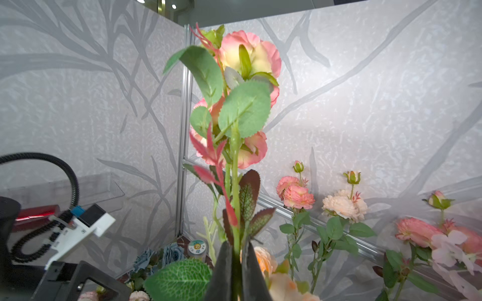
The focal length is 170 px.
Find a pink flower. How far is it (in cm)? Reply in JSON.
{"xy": [415, 230], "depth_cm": 34.9}
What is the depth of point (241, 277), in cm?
7.7
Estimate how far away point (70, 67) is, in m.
0.470
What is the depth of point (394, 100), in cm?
39.7
